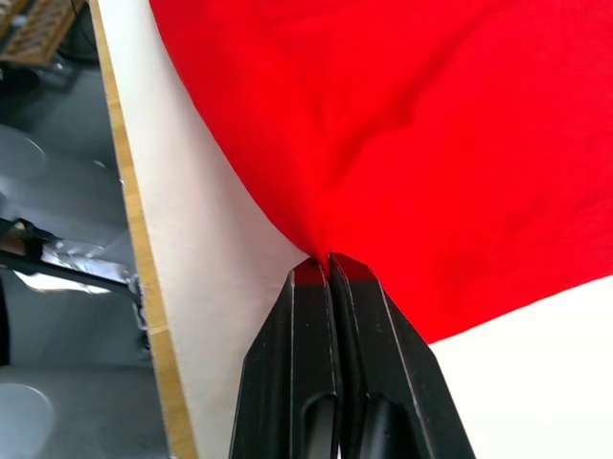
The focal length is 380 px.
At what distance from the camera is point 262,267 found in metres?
0.139

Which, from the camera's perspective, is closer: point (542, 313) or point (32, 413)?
point (542, 313)

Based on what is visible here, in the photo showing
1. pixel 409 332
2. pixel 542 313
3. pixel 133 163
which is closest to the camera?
pixel 409 332

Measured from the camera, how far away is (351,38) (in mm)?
201

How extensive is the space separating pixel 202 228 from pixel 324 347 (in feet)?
0.330

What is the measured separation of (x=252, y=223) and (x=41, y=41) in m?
1.376

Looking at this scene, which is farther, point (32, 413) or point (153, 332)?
point (32, 413)

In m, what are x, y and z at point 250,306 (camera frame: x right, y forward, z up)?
(-0.020, 0.134, -0.028)

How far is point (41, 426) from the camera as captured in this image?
226 mm

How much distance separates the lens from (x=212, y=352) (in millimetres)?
128

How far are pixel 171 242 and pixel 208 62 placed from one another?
9.5 cm

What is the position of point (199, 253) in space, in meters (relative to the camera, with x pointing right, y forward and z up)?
(-0.041, 0.145, -0.010)

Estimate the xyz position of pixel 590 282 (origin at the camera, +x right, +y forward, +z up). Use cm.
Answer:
(9.5, 12.3, -1.9)

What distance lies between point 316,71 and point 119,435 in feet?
0.903

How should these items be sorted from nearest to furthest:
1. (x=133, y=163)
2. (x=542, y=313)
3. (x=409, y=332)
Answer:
1. (x=409, y=332)
2. (x=542, y=313)
3. (x=133, y=163)

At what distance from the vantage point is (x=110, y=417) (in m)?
0.265

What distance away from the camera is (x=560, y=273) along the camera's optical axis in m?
0.127

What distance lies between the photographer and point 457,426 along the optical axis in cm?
5.4

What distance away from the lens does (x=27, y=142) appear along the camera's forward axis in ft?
1.091

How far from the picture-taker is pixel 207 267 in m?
0.142

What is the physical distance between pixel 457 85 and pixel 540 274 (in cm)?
10.5
